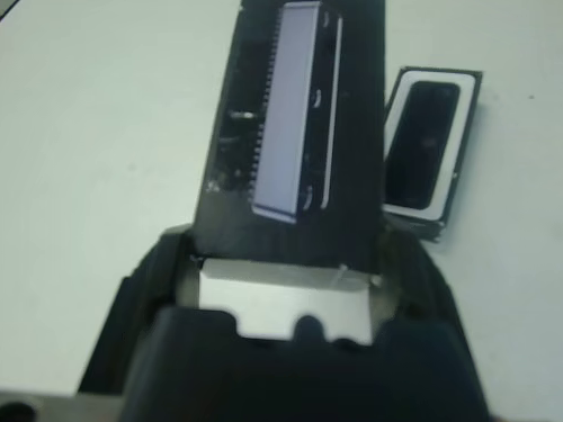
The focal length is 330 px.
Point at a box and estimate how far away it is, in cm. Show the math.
Pixel: (291, 196)
Opposite edges: (216, 115), (382, 131)
Apparent span = √((382 - 216)² + (131 - 115)²) = 167 px
Real span ≈ 5.4 cm
Distance = focal length × real span / apparent span = 330 × 5.4 / 167 = 10.7 cm
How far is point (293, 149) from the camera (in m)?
0.103
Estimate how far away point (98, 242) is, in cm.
24.2
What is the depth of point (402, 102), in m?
0.199
